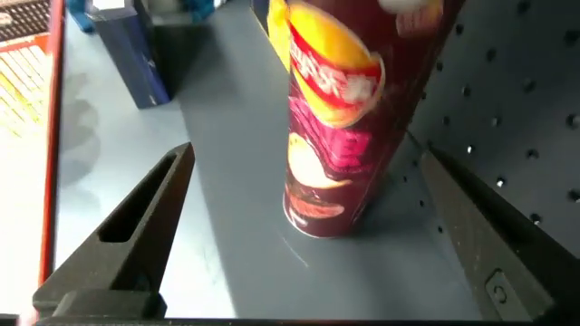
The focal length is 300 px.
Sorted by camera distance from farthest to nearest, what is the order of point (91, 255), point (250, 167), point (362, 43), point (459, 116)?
point (250, 167)
point (459, 116)
point (362, 43)
point (91, 255)

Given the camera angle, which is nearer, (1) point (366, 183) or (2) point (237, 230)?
(1) point (366, 183)

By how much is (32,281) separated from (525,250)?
1.040 feet

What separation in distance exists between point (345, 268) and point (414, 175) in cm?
10.0

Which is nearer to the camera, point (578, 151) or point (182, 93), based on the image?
point (578, 151)

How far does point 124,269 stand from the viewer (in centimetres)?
7.0

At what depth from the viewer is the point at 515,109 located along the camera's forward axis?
0.525ft

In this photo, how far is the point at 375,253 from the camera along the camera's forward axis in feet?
0.82

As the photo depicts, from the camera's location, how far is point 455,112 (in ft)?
0.65

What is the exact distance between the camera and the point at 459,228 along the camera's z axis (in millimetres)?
94

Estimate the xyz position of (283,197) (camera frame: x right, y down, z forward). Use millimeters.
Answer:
(-5, 33, 276)

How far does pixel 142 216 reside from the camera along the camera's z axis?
88 mm

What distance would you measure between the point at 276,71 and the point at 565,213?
0.31m

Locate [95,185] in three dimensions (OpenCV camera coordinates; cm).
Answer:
(-18.4, 2.2, 28.2)

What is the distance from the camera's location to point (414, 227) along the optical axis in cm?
26.3

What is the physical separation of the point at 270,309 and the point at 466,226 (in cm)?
17.5

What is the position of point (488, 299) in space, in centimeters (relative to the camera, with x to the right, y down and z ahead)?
(5.5, 3.8, 8.1)

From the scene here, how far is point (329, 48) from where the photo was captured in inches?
4.19

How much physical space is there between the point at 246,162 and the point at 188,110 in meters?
0.10

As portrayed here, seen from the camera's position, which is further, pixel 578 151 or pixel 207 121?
pixel 207 121

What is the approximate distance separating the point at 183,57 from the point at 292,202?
0.27 meters

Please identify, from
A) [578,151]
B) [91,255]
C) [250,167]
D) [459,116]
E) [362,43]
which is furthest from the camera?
[250,167]

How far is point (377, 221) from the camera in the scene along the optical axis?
0.27 meters
